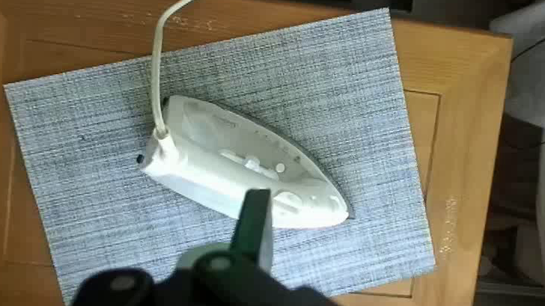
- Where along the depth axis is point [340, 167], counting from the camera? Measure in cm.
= 65.7
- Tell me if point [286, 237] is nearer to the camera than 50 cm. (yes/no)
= No
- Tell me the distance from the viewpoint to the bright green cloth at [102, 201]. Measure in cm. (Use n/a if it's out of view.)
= n/a
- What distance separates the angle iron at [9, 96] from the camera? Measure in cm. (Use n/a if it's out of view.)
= n/a
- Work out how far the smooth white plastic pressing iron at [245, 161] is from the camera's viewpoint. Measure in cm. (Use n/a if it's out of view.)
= 56.3
